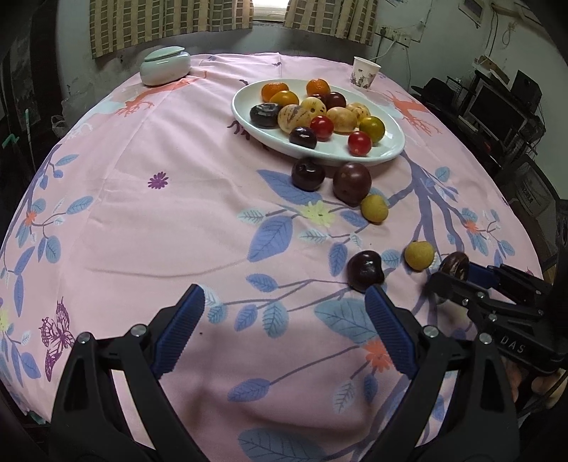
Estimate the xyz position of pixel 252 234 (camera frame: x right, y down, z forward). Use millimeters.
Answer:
(-26, 7, 179)

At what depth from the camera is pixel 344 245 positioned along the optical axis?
18.1cm

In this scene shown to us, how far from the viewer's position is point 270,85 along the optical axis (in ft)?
0.96

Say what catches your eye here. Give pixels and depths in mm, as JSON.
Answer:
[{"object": "pale green lidded jar", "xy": [165, 66], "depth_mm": 357}, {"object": "paper cup", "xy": [366, 73], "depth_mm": 416}, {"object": "cloth", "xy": [178, 213], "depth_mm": 183}]

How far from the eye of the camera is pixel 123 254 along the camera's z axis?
0.496 ft

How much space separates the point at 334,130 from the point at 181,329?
295 millimetres

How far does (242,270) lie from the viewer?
159 mm

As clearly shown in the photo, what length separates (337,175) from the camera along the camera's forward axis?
0.20m

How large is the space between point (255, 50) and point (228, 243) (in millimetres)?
1191

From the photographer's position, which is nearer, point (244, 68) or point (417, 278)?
point (417, 278)

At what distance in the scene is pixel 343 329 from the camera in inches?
5.50

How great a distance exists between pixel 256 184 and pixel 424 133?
0.38 metres

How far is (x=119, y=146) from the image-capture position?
23.3cm

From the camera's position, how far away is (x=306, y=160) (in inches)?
8.31

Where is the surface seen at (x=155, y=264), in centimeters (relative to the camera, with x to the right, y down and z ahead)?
(-10.3, 3.2, 15.2)

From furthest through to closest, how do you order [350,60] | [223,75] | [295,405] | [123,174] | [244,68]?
[350,60], [244,68], [223,75], [123,174], [295,405]

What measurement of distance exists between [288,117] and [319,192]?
0.330 feet

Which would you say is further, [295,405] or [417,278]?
[417,278]
